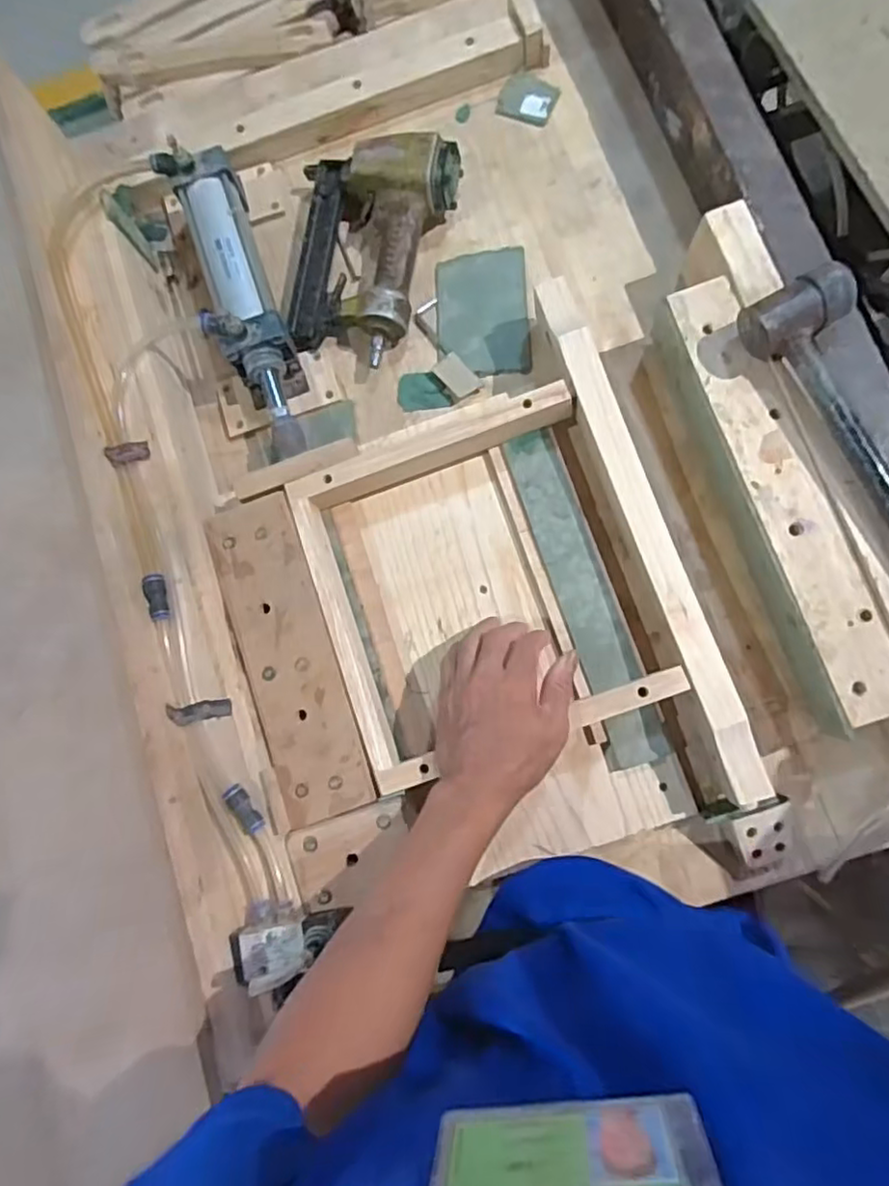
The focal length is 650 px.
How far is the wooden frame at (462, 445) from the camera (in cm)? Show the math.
Edges: (525, 396), (635, 709)
Actual size ≈ 29.6 cm
Size in the image = √((635 − 525)² + (709 − 396)²) = 332 px
Distance = focal length × actual size / size in the image = 650 × 29.6 / 332 = 58.0 cm
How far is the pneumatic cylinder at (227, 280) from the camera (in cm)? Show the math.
Edges: (170, 136), (278, 460)
Actual size ≈ 33.3 cm
Size in the image = √((278 − 170)² + (460 − 136)²) = 342 px
Distance = focal length × actual size / size in the image = 650 × 33.3 / 342 = 63.3 cm
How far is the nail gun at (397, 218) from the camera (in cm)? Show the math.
Edges: (414, 132), (372, 367)
Actual size ≈ 24.0 cm
Size in the image = √((414 − 372)² + (367 − 132)²) = 239 px
Distance = focal length × actual size / size in the image = 650 × 24.0 / 239 = 65.3 cm
